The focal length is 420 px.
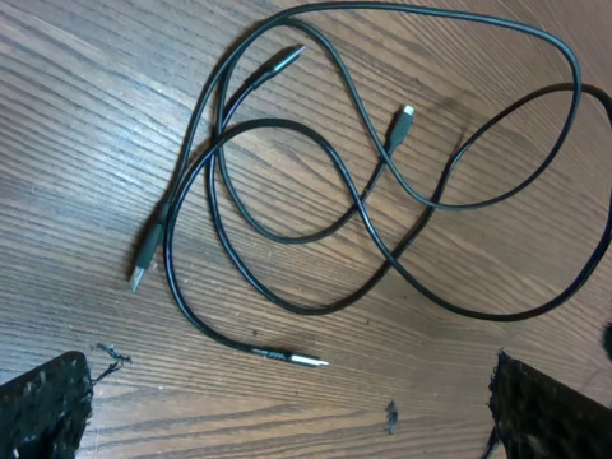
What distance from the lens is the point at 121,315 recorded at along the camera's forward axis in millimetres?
223

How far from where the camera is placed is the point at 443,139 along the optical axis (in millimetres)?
344

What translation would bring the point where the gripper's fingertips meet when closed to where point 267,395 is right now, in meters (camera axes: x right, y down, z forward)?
(-0.024, 0.080, 0.187)

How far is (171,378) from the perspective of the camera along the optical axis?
0.24m

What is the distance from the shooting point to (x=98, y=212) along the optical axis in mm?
210

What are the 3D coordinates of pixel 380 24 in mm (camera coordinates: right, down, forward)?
(53, -145, 293)

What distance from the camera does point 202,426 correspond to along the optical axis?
0.847 ft

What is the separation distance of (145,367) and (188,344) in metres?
0.03

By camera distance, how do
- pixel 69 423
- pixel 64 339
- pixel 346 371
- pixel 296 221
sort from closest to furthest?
pixel 69 423 → pixel 64 339 → pixel 296 221 → pixel 346 371

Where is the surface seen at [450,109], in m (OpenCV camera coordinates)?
(0.120, -0.100, 0.345)

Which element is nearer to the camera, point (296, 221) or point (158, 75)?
point (158, 75)

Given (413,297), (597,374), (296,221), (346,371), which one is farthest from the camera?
(597,374)

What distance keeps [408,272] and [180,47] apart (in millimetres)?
236

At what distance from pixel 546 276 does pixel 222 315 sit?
383 mm

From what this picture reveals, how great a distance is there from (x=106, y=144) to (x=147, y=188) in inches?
1.16

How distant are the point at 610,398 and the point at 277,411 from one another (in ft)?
1.93

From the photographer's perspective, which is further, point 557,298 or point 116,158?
point 557,298

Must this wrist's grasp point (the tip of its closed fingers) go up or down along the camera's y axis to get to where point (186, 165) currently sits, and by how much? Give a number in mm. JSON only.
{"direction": "up", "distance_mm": 70}

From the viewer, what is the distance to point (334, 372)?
1.027 feet

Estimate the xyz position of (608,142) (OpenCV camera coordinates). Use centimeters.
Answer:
(36.8, -10.6, 50.6)

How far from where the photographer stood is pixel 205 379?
0.26 m

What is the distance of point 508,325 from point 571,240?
0.14m

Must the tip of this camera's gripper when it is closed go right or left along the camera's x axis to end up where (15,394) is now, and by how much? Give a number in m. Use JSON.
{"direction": "left", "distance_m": 0.047}

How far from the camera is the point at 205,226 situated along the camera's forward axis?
24.2 cm

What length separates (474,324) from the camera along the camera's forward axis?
1.324ft

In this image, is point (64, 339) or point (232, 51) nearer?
point (64, 339)

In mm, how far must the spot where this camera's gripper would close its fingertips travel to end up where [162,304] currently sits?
160
